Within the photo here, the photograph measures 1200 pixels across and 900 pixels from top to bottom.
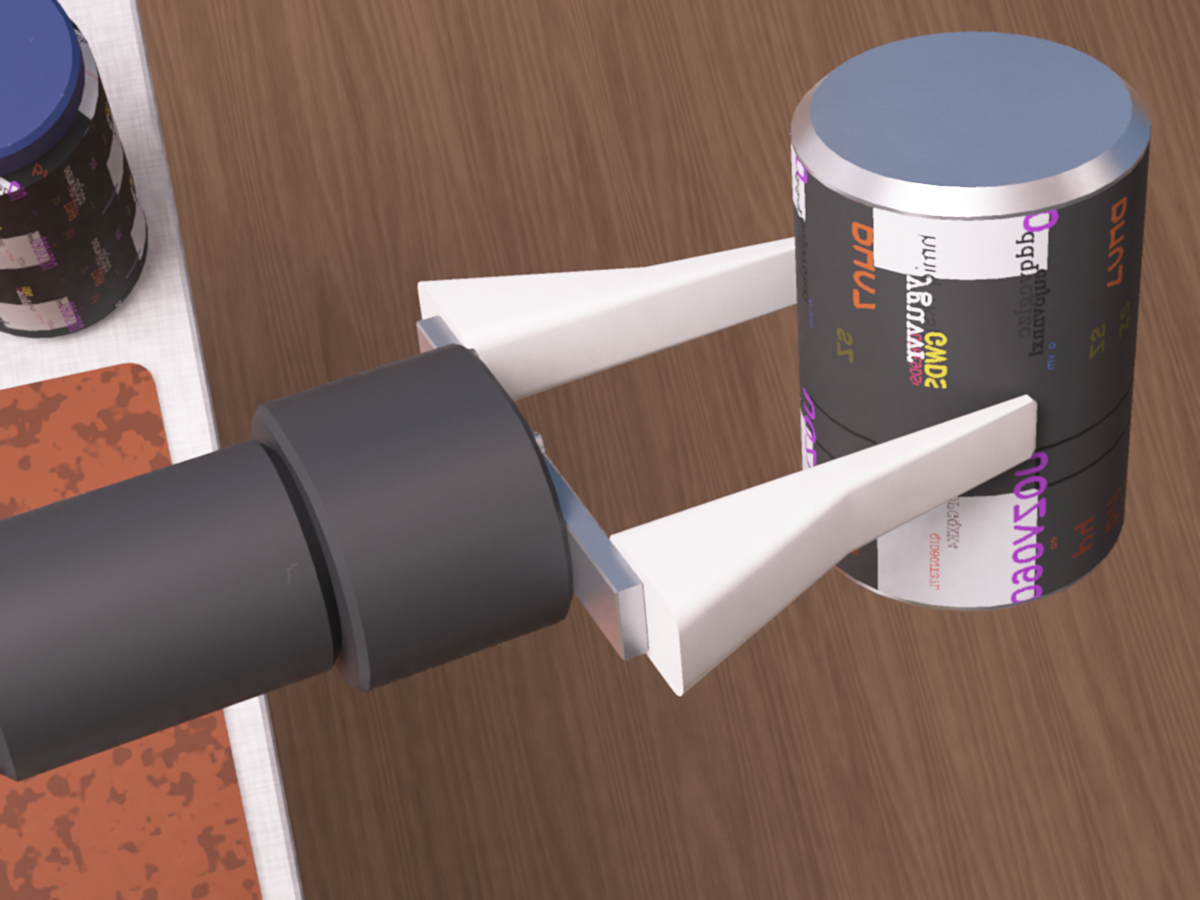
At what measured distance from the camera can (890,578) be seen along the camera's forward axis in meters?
0.523

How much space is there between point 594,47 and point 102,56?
3.203 feet

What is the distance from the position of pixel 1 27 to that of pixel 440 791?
993 millimetres

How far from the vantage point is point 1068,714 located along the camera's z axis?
169.9cm

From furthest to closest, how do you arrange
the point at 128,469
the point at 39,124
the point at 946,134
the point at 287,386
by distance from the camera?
the point at 287,386 > the point at 128,469 > the point at 39,124 > the point at 946,134

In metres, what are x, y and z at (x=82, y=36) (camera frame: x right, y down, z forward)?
(-0.168, -0.134, 0.764)

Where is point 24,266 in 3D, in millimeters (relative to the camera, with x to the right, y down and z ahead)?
(-195, -62, 799)

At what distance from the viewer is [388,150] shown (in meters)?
1.812

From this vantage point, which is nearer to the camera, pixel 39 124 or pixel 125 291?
pixel 39 124

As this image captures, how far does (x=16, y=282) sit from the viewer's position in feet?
2.661

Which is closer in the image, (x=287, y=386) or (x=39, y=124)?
(x=39, y=124)

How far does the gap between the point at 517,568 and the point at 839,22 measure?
1.468m

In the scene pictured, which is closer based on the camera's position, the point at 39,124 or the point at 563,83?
the point at 39,124

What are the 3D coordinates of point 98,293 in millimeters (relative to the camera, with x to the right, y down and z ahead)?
(-180, -56, 845)

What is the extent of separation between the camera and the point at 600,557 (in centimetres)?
45.3

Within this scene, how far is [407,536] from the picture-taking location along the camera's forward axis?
44.9 centimetres

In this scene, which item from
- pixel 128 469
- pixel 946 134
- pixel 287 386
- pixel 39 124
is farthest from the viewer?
pixel 287 386

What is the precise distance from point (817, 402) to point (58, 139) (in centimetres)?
32.9

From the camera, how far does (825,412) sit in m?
0.513

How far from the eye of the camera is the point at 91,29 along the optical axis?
908 millimetres

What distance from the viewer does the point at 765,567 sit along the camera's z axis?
0.451 metres

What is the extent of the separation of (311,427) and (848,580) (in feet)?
4.215

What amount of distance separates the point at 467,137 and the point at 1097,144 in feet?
4.512
